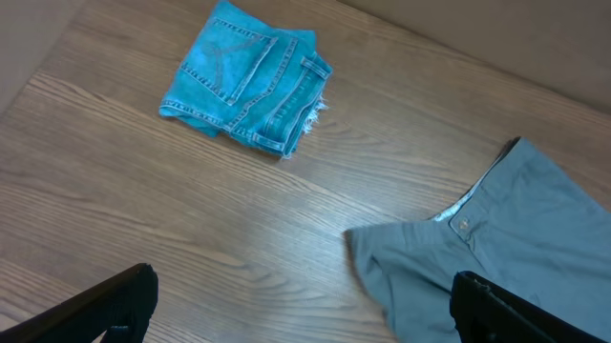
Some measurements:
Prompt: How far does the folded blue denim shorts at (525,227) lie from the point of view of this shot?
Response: about 555 mm

